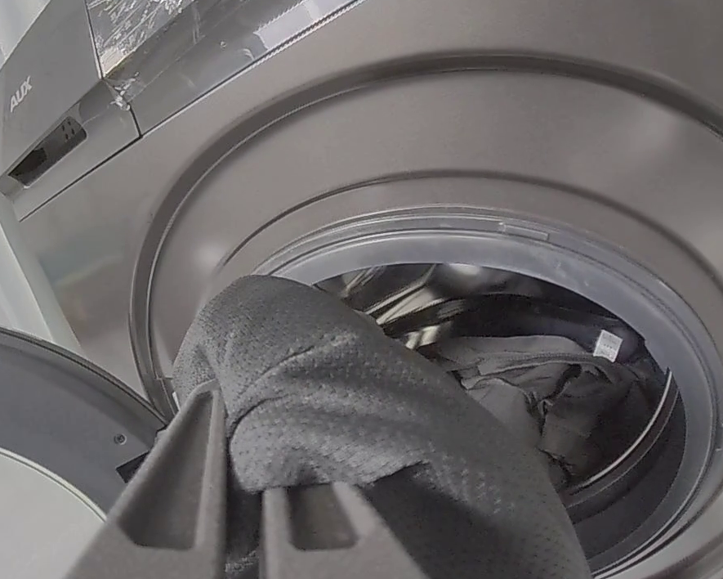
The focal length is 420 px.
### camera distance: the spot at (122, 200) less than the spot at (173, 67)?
nope

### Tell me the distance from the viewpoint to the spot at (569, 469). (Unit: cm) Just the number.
34.5

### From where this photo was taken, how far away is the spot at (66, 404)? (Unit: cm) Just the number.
26.3

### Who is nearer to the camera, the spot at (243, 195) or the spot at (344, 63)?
spot at (344, 63)

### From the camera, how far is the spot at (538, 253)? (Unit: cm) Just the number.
18.4

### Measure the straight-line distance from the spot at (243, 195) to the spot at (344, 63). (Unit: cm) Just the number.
9.4

